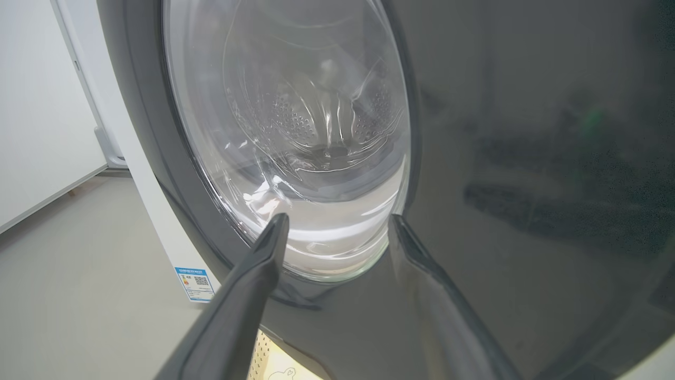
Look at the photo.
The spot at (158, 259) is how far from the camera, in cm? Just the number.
69.7
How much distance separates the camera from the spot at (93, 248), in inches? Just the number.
28.7
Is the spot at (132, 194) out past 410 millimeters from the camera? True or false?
true
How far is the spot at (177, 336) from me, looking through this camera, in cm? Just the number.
53.0
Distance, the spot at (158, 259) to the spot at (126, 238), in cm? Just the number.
16.7
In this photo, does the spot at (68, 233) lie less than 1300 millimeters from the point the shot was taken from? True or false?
true
